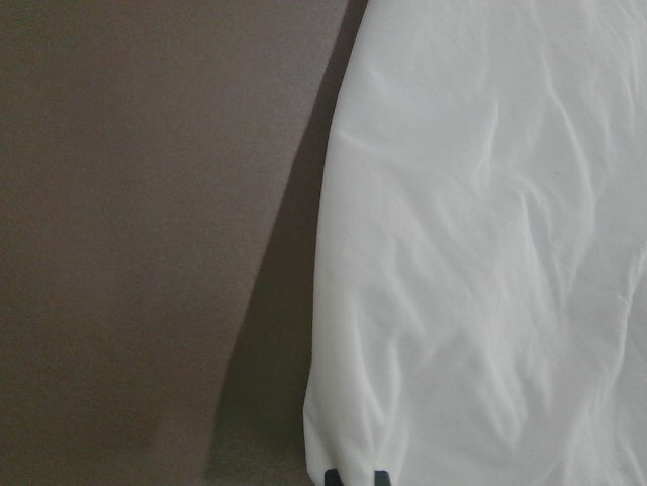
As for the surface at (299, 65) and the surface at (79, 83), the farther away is the surface at (299, 65).
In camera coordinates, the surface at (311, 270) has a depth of 18 centimetres.
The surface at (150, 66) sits 16 centimetres from the camera.
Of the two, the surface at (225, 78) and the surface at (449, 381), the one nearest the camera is the surface at (225, 78).
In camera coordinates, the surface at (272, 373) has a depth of 17 centimetres.
